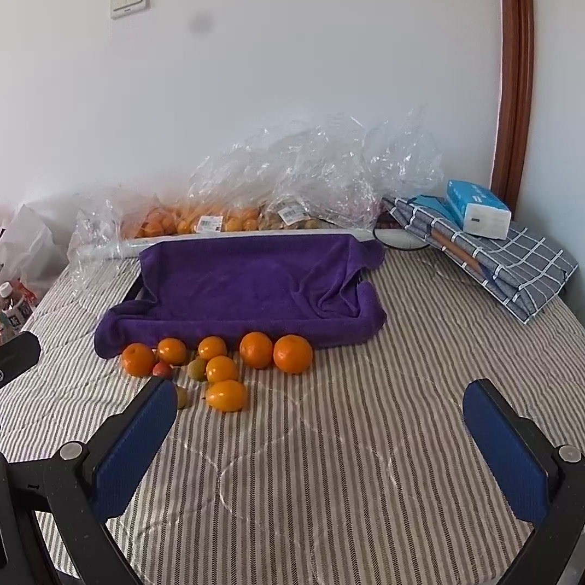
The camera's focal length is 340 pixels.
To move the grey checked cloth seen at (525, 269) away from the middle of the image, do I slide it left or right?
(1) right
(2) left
1
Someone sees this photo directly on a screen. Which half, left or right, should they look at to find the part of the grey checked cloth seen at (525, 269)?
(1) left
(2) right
2
